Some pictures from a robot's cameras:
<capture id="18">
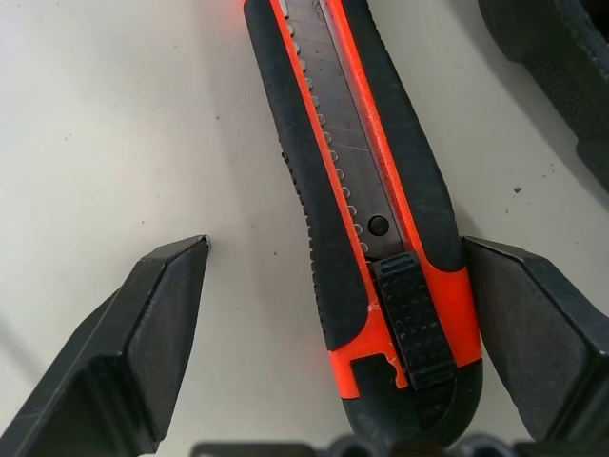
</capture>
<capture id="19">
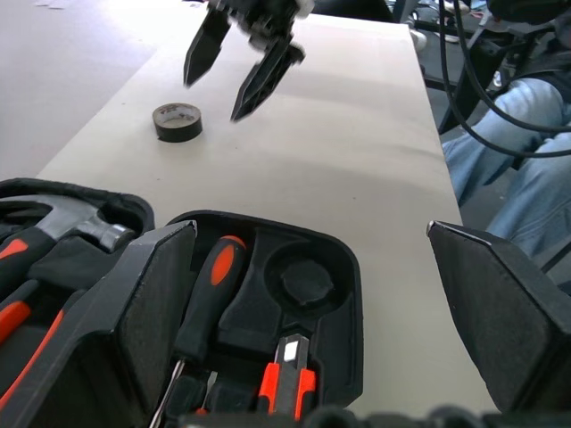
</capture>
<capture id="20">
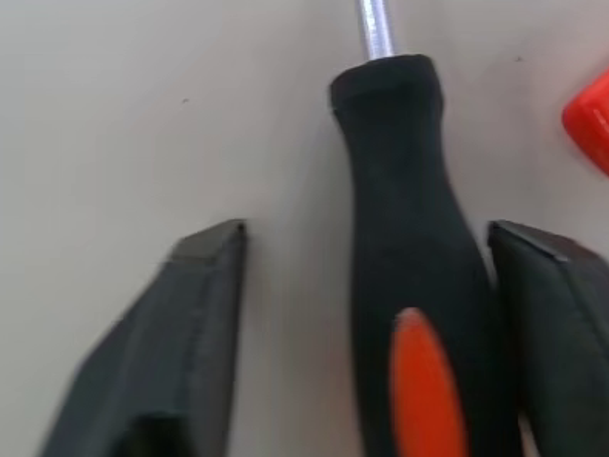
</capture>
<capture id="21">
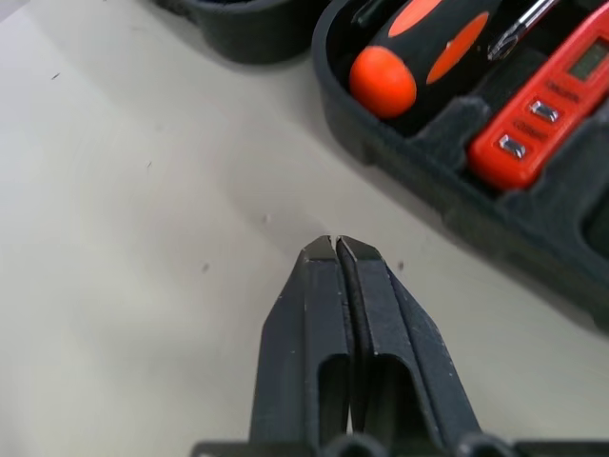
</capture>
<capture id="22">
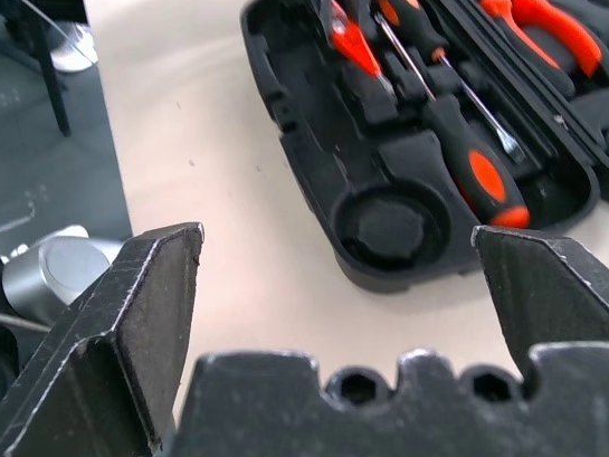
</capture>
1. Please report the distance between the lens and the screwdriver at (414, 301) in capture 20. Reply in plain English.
0.088 metres.
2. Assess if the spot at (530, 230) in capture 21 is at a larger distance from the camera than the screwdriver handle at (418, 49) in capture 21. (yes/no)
No
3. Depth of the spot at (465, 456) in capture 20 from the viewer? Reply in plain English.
Approximately 0.080 metres.
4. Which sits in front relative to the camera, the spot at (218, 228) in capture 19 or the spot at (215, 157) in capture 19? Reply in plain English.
The spot at (218, 228) in capture 19, by the look of it.
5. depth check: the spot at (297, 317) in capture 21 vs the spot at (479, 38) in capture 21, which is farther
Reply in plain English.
The spot at (479, 38) in capture 21, it's more distant.
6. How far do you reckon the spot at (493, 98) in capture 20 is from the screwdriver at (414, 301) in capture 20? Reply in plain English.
~0.045 metres
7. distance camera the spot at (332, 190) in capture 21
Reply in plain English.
Roughly 0.120 metres.
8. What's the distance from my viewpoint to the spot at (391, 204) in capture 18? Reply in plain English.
It's roughly 0.090 metres from the lens.
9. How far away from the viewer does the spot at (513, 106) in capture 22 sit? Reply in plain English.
Somewhere near 0.252 metres.
